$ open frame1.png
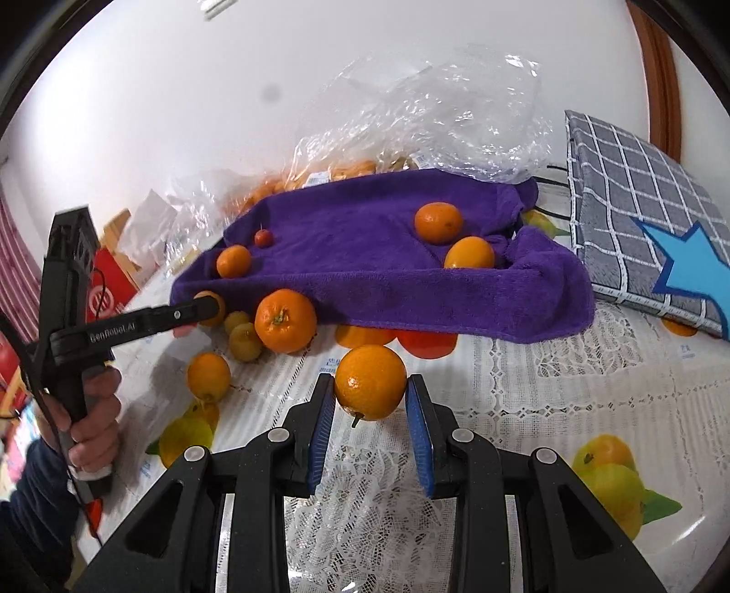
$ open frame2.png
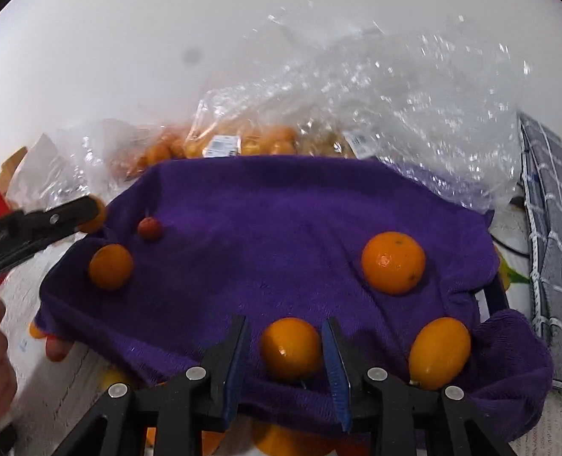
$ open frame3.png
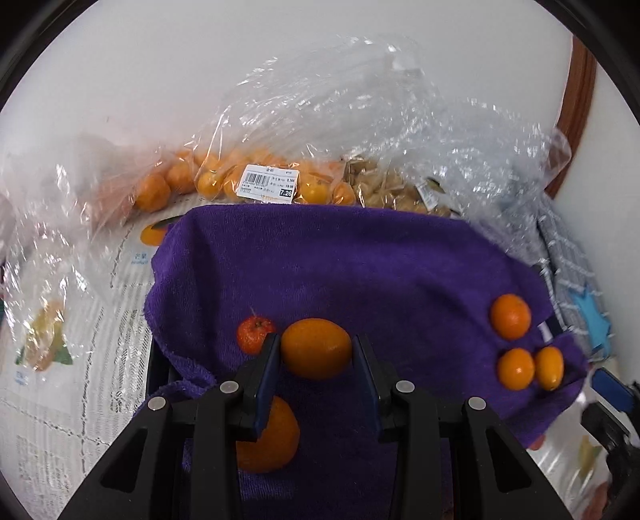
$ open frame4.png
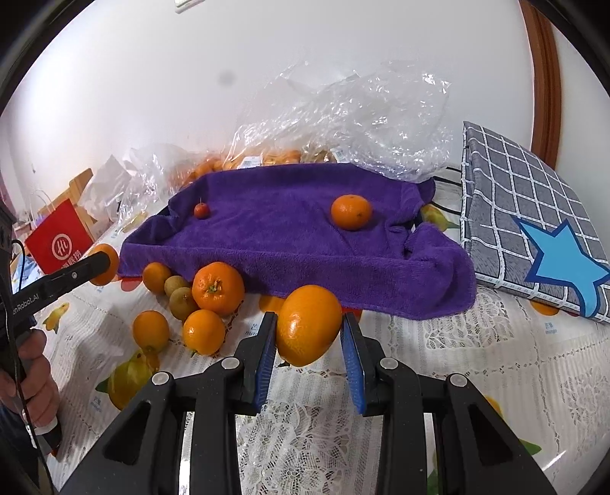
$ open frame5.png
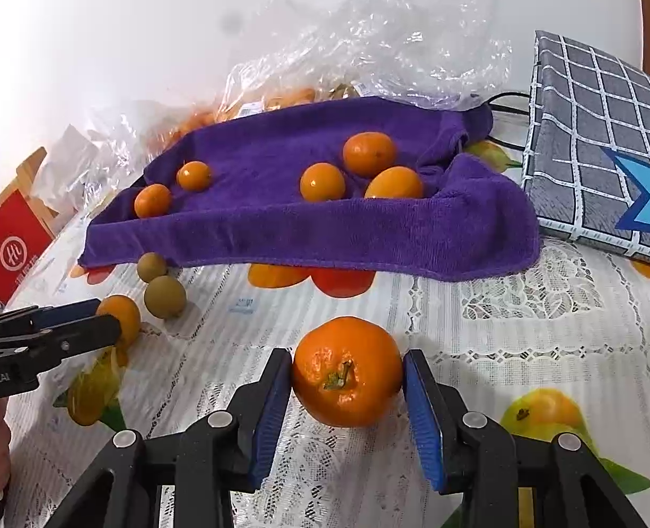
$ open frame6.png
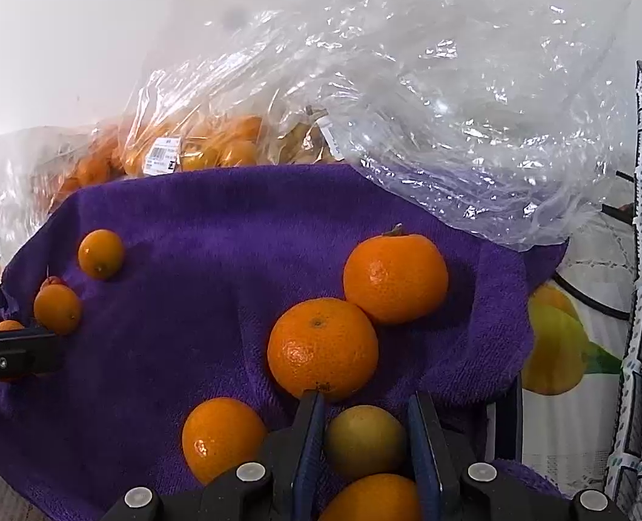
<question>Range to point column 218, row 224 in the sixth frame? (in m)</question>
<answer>0.239 m</answer>
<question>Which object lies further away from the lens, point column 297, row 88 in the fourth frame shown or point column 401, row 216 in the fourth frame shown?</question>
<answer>Point column 297, row 88 in the fourth frame shown</answer>
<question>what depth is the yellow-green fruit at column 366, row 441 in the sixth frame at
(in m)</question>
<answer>0.101 m</answer>
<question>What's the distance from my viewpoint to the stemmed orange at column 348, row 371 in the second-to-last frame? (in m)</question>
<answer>0.102 m</answer>
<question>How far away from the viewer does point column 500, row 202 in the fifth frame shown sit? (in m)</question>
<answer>0.147 m</answer>
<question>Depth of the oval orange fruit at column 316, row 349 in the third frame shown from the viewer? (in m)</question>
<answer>0.111 m</answer>
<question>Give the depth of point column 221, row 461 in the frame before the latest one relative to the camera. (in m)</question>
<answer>0.066 m</answer>
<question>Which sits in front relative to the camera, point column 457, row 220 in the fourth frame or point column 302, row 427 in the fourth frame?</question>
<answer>Point column 302, row 427 in the fourth frame</answer>
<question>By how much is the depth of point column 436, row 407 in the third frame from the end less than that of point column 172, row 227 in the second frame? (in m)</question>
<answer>0.178 m</answer>
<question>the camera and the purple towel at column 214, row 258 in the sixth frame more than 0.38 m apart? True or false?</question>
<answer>False</answer>
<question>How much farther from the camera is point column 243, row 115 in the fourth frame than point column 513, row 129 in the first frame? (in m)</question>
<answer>0.167 m</answer>
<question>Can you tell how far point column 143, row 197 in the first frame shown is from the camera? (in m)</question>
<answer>0.641 m</answer>
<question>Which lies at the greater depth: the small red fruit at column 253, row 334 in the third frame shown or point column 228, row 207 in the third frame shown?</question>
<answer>Point column 228, row 207 in the third frame shown</answer>
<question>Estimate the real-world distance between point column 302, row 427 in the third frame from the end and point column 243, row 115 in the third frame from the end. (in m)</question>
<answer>0.510 m</answer>
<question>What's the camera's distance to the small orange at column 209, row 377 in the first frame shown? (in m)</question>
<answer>0.161 m</answer>
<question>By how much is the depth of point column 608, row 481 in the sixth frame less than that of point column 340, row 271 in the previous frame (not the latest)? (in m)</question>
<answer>0.107 m</answer>
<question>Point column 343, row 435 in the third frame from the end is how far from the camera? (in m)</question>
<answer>0.103 m</answer>
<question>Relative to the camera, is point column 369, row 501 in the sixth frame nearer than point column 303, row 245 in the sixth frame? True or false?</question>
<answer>True</answer>
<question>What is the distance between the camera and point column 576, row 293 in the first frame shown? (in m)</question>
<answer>0.137 m</answer>
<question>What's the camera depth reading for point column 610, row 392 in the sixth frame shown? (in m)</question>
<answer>0.117 m</answer>
